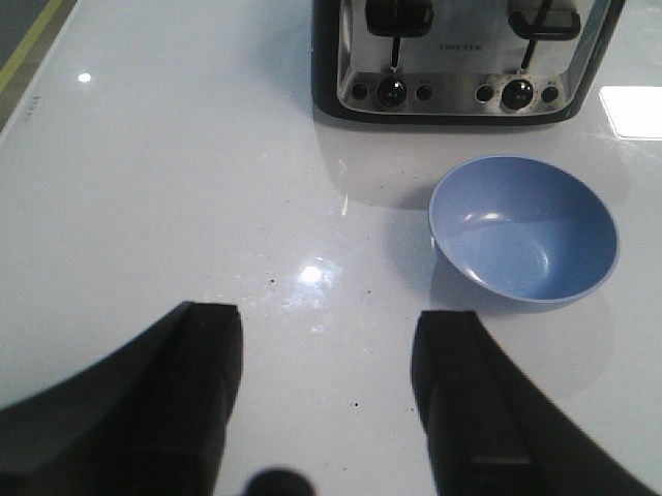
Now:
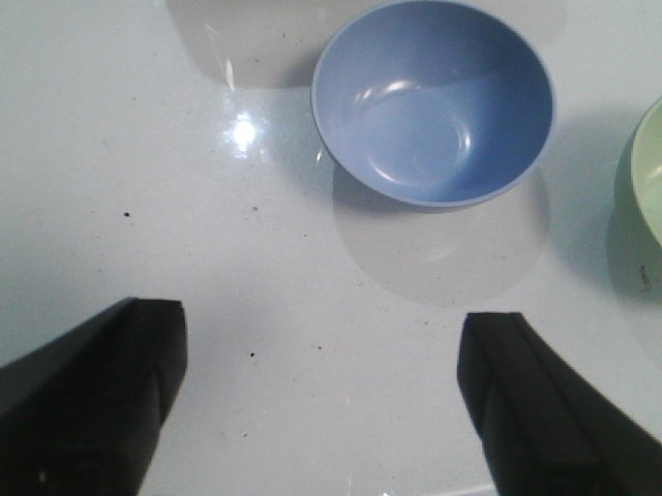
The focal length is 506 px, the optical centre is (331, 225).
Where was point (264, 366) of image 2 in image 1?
[365, 415]
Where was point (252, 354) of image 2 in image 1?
[356, 404]
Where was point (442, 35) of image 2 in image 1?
[529, 184]
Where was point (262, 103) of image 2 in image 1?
[381, 217]
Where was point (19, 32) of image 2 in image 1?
[213, 148]
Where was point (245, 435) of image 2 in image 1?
[343, 471]
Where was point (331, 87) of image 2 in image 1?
[441, 208]
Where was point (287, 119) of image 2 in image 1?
[399, 230]
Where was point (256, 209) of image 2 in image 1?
[369, 292]
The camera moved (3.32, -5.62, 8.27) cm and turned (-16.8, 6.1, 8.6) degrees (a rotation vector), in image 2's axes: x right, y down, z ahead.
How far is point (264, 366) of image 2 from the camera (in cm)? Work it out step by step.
In image 1: (365, 415)
Lens distortion: small
Corrected for the turn = (365, 415) rotated by (16.8, -6.1, -8.6) degrees = (326, 256)
Parallax in y = 256 - 366 = -110 px
Pixels from centre = 256 - 225 = 31 px
Depth = (focal length * move down - pixels from centre * move ahead) / parallax = (506 * (-5.62) - 31 * 8.27) / (-110) = (-2843.72 - 256.37) / (-110) = -3100.09 / (-110) = 28.2 cm
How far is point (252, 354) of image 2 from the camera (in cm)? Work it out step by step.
In image 1: (356, 404)
Lens distortion: small
Corrected for the turn = (356, 404) rotated by (16.8, -6.1, -8.6) degrees = (316, 248)
Parallax in y = 248 - 354 = -106 px
Pixels from centre = 248 - 225 = 23 px
Depth = (focal length * move down - pixels from centre * move ahead) / parallax = (506 * (-5.62) - 23 * 8.27) / (-106) = (-2843.72 - 190.21) / (-106) = -3033.93 / (-106) = 28.6 cm
